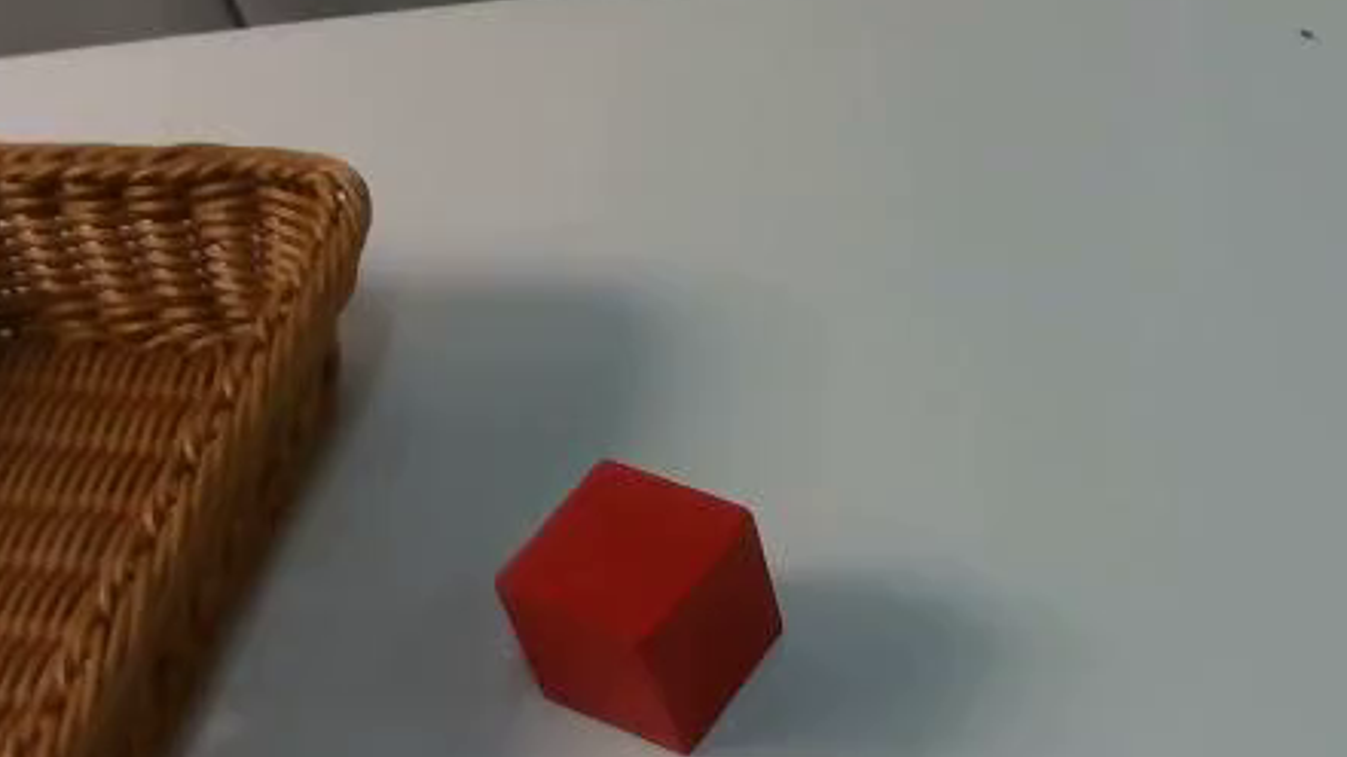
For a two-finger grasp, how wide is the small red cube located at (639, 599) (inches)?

About 2.7 inches.

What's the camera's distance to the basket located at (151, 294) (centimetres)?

About 60.3 centimetres.

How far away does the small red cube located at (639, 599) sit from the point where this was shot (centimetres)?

About 46.9 centimetres.

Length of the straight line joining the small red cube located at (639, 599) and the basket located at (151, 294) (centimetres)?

About 24.3 centimetres.

